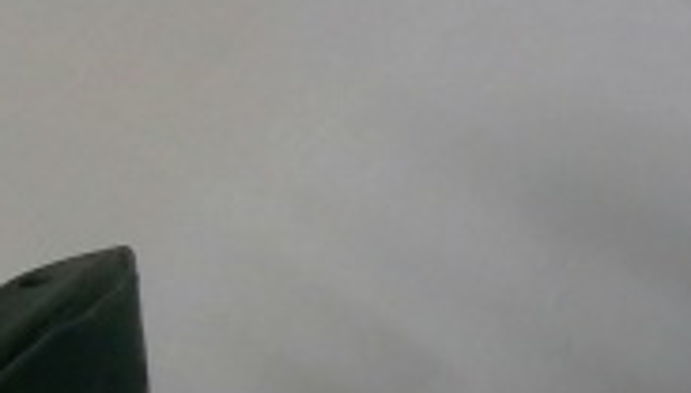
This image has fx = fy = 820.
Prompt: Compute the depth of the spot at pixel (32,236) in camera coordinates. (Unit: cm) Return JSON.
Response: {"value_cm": 19.7}

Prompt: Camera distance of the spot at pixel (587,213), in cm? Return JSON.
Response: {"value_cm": 15.4}

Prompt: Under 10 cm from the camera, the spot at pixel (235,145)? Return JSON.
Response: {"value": false}

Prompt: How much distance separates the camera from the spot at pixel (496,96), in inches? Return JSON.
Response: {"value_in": 7.0}

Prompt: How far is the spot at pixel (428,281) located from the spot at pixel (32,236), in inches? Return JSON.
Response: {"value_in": 3.7}

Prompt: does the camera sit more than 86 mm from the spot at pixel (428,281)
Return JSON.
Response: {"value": true}

